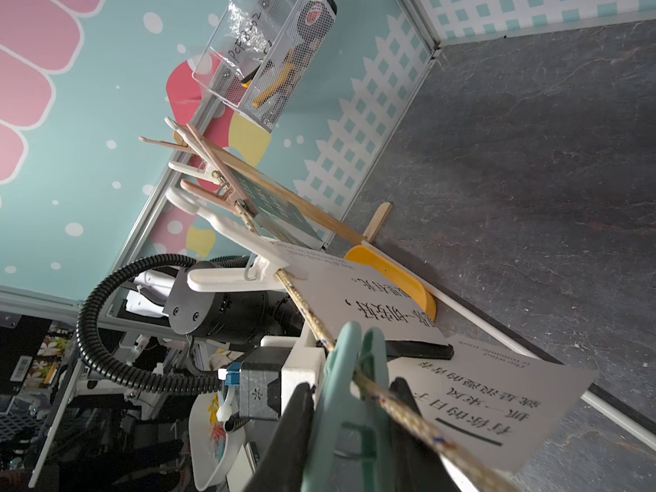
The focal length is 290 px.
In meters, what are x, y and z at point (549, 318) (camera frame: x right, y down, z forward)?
(0.327, 0.099, 0.404)

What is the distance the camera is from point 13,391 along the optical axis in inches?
26.35

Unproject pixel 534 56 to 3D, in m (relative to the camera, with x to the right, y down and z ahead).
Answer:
(0.430, -0.366, 0.567)

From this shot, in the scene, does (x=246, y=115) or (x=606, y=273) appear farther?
(x=246, y=115)

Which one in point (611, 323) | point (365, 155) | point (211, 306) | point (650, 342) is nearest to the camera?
point (211, 306)

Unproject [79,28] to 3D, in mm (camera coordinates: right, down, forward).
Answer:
(-423, -346, 514)

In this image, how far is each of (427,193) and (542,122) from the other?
242 mm

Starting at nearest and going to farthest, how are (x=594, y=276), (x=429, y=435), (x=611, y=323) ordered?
(x=429, y=435) → (x=611, y=323) → (x=594, y=276)

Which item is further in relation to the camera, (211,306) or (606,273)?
(606,273)

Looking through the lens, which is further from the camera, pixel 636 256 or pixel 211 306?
pixel 636 256

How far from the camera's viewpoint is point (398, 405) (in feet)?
0.228

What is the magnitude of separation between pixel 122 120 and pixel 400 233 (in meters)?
0.607

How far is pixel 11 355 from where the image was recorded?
0.664 m

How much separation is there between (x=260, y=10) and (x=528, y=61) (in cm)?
55.1

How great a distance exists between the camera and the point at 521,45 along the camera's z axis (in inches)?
23.54

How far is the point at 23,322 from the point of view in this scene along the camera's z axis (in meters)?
0.665

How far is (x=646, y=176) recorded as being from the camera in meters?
0.377

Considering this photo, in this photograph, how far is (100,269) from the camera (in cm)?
66.0

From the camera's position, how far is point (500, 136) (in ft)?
1.832

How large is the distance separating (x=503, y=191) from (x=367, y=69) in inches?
19.69

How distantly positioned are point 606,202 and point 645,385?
0.232 m

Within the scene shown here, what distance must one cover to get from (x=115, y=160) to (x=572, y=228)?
2.730 ft

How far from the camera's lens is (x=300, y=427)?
0.069 m
